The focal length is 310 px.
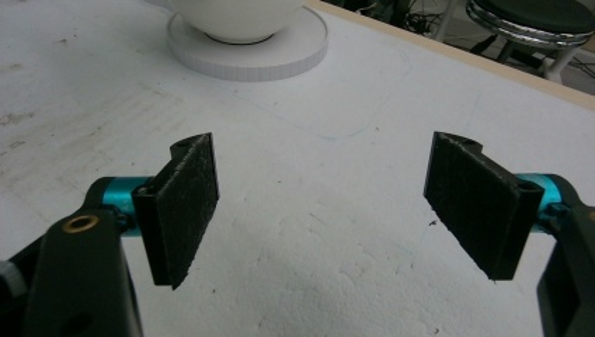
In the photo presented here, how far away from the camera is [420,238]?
186 millimetres

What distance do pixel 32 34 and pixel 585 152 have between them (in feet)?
1.699

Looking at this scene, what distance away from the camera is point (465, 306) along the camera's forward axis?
161mm

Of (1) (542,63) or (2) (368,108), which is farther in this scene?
(1) (542,63)

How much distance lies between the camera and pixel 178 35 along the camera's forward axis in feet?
0.972

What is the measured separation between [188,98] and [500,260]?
24.1cm

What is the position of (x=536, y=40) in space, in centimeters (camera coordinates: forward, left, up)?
(77.7, -61.5, 32.9)

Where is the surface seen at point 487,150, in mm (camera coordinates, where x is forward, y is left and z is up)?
(241, -152, 14)

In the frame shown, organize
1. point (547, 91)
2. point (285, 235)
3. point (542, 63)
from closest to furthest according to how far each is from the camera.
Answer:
point (285, 235)
point (547, 91)
point (542, 63)

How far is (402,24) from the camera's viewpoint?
175.9 cm

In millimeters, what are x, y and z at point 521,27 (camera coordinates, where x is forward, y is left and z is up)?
(765, -567, 356)

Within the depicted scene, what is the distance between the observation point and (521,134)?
0.259 metres

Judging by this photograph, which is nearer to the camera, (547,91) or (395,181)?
(395,181)

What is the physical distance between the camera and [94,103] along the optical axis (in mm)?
243

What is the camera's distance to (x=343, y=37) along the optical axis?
0.348 meters

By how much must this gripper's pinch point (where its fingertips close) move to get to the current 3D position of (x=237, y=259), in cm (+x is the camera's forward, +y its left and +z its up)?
(5.6, 4.2, -4.4)

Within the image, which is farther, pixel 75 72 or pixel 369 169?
pixel 75 72

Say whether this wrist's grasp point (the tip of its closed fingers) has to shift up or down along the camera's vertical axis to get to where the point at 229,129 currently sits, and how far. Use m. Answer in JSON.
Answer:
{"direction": "up", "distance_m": 0.036}

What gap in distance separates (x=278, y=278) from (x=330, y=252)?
33 millimetres

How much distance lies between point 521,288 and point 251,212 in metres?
0.160

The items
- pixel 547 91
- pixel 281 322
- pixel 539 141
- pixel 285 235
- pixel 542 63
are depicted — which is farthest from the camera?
pixel 542 63

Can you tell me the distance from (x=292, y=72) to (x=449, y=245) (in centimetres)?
19.6

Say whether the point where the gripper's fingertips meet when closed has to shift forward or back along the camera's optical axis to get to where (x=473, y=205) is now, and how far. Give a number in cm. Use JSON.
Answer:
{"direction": "back", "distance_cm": 2.5}

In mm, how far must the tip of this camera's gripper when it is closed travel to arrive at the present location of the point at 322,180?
97

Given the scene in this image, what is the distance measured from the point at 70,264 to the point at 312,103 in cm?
22.8

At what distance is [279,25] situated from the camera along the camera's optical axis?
28.1 centimetres

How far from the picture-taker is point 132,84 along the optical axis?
26.2 centimetres
